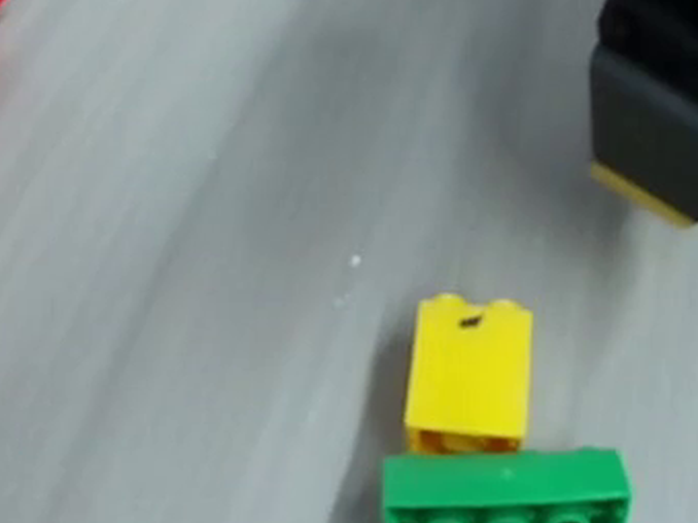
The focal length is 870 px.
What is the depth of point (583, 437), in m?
0.254
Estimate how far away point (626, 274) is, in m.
0.286
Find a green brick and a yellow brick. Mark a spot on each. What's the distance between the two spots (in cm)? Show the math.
Green brick: pixel (474, 515), depth ~ 21.7 cm
Yellow brick: pixel (468, 377), depth ~ 23.0 cm
Difference across the image ~ 3.5 cm
Depth difference = 23.0 - 21.7 = 1.3 cm
Distance = sqrt(difference across the image**2 + depth difference**2) = sqrt(3.5**2 + 1.3**2) = 3.7 cm
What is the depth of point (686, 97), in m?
0.219
